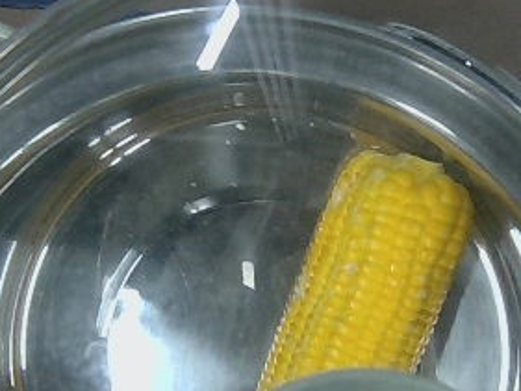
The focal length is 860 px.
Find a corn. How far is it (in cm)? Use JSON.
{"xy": [395, 223], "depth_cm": 27.6}
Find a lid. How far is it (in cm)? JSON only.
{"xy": [73, 264], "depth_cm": 29.4}
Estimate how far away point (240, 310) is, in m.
0.323
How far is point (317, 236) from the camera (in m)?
0.295
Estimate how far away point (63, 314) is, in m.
0.298
